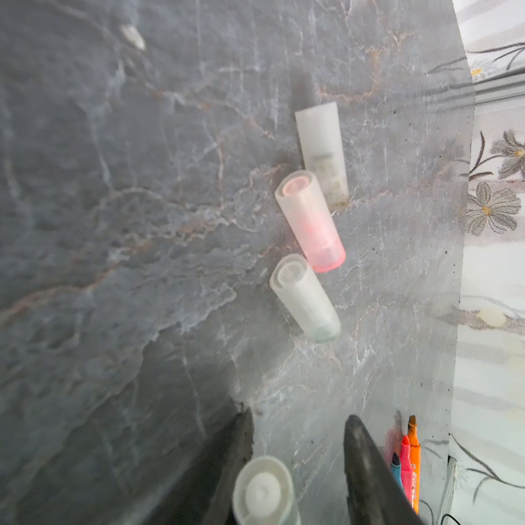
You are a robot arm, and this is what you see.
### What's the distance between the gripper's fingertips and the pink cap seen at [300, 197]? No need to be exact.
7 cm

### From the jaws, how far left or right is the orange highlighter seen at [411, 423]? No need to be exact.
Right: 11 cm

### How far past the fingertips, in the pointing direction, is the orange highlighter seen at [411, 423]? No need to be exact.
12 cm

